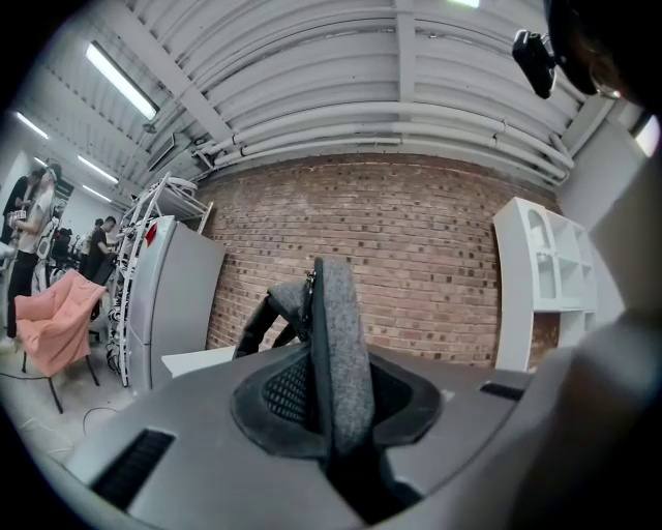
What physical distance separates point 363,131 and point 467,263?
4.056ft

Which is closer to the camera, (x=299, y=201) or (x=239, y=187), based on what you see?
(x=299, y=201)

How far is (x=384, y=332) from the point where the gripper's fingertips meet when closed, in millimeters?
881

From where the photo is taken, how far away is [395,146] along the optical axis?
1.145 meters

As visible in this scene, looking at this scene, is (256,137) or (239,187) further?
(239,187)

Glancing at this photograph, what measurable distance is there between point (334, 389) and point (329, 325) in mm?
36

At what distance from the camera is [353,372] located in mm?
76

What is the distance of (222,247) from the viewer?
119.8 cm

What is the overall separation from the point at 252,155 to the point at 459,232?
1.973 meters

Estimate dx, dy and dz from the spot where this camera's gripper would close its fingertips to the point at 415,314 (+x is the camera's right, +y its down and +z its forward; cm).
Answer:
(50.2, 24.3, 72.6)

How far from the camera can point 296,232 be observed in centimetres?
117.5

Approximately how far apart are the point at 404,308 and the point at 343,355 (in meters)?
0.922

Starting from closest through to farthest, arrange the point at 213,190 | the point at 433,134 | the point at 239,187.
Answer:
1. the point at 433,134
2. the point at 239,187
3. the point at 213,190

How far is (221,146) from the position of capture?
1.223 metres

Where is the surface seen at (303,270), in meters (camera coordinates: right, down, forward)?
(-0.179, 0.045, 1.076)

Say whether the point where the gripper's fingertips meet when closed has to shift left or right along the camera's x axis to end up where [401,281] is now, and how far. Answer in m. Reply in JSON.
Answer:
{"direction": "right", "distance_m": 0.438}

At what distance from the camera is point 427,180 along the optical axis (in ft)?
3.388

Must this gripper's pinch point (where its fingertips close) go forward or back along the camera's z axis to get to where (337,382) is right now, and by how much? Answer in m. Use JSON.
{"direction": "back", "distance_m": 0.038}

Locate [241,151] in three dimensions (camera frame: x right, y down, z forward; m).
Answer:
(-0.928, -1.196, 1.316)

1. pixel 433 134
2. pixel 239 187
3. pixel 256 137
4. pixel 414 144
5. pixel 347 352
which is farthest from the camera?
pixel 239 187

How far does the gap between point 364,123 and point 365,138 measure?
12.1 cm

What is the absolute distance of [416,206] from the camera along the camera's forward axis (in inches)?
39.47

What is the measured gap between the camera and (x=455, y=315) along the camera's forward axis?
0.770 metres

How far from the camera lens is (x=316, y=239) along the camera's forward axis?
1.117 meters

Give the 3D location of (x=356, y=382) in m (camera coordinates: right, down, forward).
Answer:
(0.015, 0.064, 0.072)

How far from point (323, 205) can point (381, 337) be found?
3.354 feet

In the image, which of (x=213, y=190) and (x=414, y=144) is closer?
(x=414, y=144)
